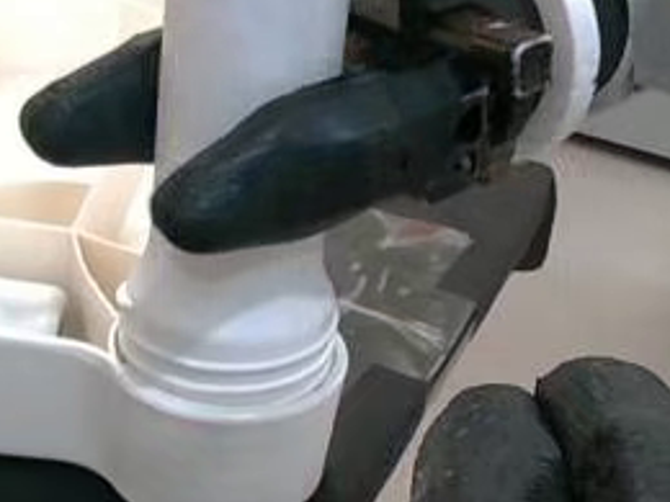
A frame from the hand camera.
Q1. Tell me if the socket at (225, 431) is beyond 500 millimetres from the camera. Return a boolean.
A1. false

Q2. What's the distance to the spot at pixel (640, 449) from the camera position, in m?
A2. about 0.072 metres

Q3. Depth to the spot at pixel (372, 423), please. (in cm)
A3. about 32.2 centimetres

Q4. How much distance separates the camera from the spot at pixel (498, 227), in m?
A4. about 0.474 metres

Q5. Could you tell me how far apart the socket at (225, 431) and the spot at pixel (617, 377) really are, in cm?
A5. about 18.1 centimetres

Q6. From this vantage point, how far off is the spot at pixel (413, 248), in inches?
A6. about 17.6 inches

